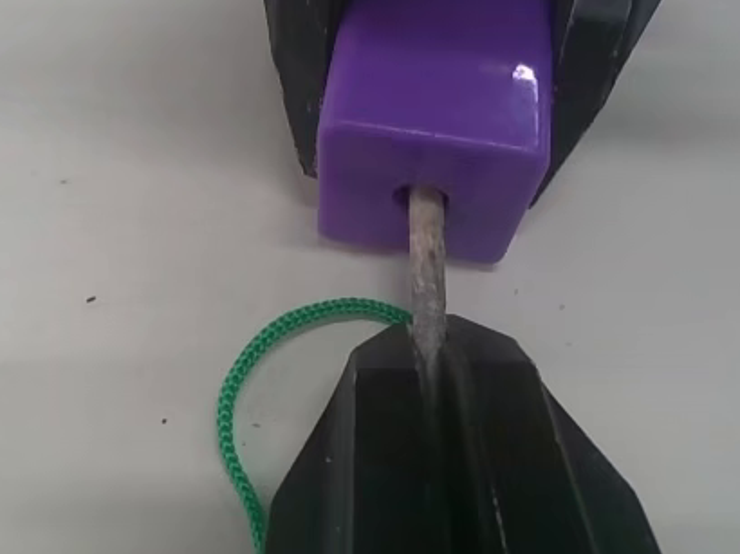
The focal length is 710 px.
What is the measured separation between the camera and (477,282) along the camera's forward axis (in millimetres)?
109

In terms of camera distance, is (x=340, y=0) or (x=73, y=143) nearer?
(x=340, y=0)

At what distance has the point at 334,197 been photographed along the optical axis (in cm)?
9.8

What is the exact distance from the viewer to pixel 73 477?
92 mm

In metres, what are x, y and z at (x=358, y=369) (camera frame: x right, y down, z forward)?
(-0.001, 0.011, 0.082)

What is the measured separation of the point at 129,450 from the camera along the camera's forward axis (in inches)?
3.71

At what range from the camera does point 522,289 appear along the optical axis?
109 mm

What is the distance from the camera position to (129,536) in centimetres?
8.9

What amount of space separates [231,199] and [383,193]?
0.096 feet

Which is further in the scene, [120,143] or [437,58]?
[120,143]

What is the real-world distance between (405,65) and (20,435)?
7.0 centimetres

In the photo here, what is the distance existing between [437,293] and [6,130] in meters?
0.079

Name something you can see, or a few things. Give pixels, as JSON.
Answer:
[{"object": "lace", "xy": [239, 369]}]

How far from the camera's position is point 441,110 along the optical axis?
3.42 inches

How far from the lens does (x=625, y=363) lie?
4.12 inches

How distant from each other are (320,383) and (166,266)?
0.097 ft

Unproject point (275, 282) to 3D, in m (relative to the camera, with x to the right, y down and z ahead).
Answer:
(-0.014, 0.001, 0.107)
